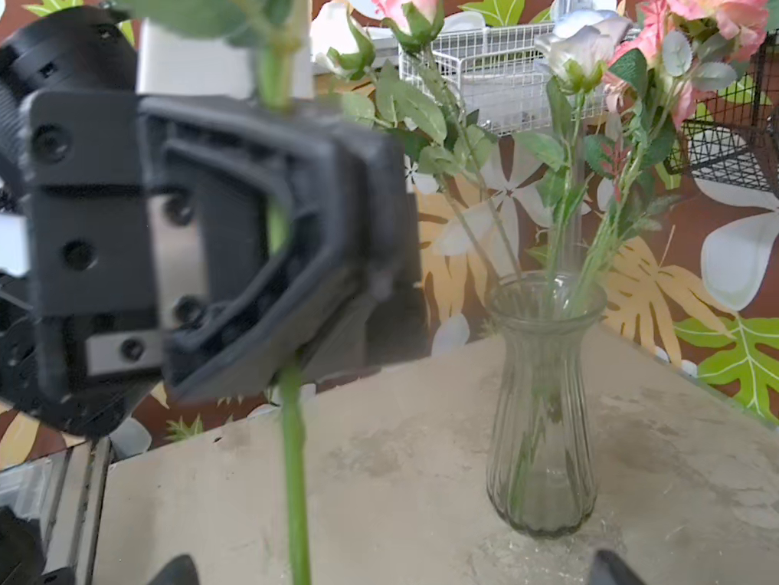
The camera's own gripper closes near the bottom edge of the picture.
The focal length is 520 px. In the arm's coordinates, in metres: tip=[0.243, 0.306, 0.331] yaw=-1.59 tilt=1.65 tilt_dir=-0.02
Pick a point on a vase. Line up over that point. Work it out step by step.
Vase: pixel (538, 470)
Spot straight below the gripper: (393, 580)
Gap right in the image ≈ 0.111 m
Gap up in the image ≈ 0.303 m
Image right, in the arm's axes = (cos(yaw), sin(yaw)) = (cos(-1.59), sin(-1.59)) = (-0.019, -1.000)
Image up, in the arm's axes = (-sin(yaw), cos(yaw)) = (1.000, -0.019)
Move = gap right * image right + gap up * image up = 0.111 * (-0.019, -1.000) + 0.303 * (1.000, -0.019) = (0.301, -0.117) m
Target = tip + move = (0.243, 0.306) + (0.301, -0.117) = (0.544, 0.189) m
Distance to move = sqrt(0.301^2 + (-0.117)^2) = 0.323 m
Lined up already (within 0.02 m)? 0.323 >= 0.02, so no
